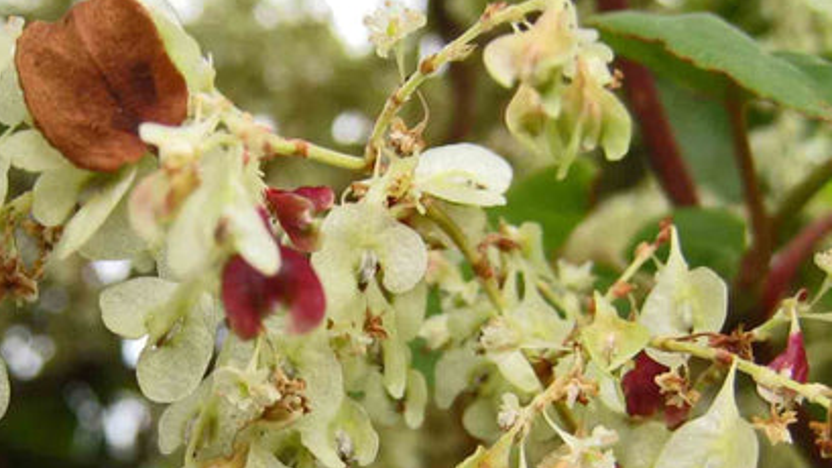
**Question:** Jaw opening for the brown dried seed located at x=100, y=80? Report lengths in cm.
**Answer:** 1.1cm

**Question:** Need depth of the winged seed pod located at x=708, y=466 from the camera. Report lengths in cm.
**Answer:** 13.6cm

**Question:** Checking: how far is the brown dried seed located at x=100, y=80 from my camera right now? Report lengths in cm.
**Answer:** 13.0cm

